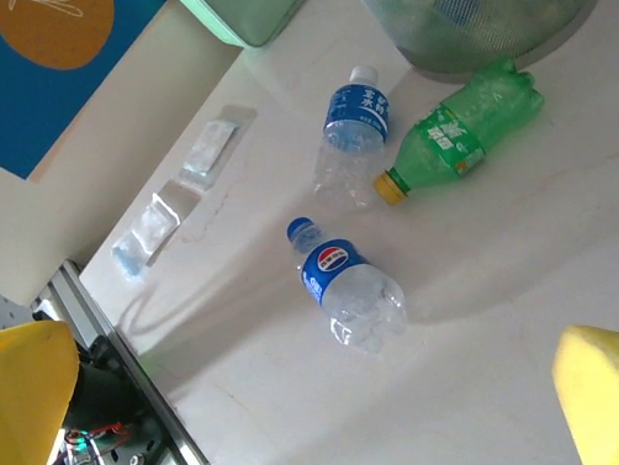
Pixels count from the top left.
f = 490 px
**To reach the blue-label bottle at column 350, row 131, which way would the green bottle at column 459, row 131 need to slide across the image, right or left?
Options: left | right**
left

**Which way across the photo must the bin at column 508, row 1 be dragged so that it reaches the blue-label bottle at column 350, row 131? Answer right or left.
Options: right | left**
left

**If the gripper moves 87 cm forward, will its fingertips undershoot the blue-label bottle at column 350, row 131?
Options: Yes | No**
No

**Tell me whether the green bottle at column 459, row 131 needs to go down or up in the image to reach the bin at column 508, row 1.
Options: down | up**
up

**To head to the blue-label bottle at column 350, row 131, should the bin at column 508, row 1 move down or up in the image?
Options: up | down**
down

